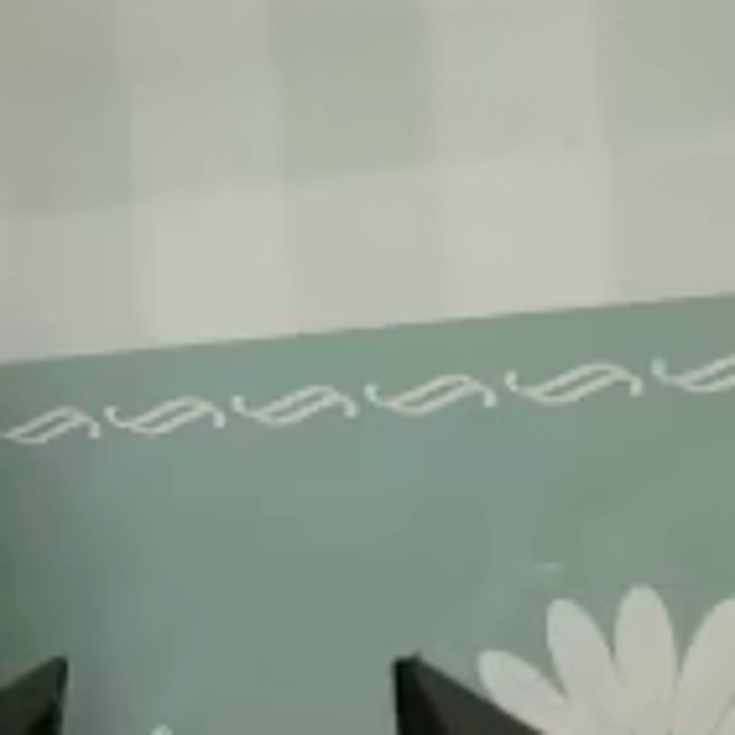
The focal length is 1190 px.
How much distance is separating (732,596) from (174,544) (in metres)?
0.142

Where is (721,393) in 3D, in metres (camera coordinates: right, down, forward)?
(0.085, 0.007, 0.302)

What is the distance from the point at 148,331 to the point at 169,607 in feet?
0.250

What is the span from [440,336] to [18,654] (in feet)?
0.488

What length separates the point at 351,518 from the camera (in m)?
0.314

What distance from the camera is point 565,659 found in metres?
0.308

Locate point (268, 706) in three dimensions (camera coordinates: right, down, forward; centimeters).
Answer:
(-2.6, 9.2, 31.9)

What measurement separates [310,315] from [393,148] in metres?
0.047

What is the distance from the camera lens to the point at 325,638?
316 millimetres

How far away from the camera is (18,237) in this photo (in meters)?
0.322

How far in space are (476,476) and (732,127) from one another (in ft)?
0.335

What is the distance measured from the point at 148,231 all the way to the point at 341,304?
5.5 centimetres

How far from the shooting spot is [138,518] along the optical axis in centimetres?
32.2

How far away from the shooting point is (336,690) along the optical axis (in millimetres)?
316

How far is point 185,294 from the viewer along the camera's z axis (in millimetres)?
318

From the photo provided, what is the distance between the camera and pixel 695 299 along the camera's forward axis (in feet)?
0.994

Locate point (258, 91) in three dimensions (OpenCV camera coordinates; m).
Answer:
(-0.028, -0.071, 0.313)

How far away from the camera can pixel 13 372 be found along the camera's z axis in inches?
12.77
